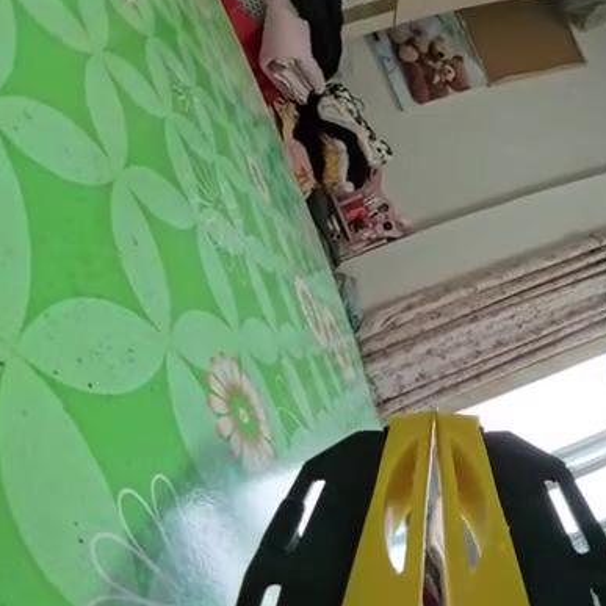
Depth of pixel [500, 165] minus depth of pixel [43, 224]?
about 1.97 m
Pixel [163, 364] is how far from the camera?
about 0.22 m
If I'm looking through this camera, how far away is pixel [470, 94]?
about 2.13 m
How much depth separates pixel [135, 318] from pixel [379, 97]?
about 1.99 m
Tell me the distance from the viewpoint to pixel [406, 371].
about 2.08 m
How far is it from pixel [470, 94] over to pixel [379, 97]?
about 0.46 m
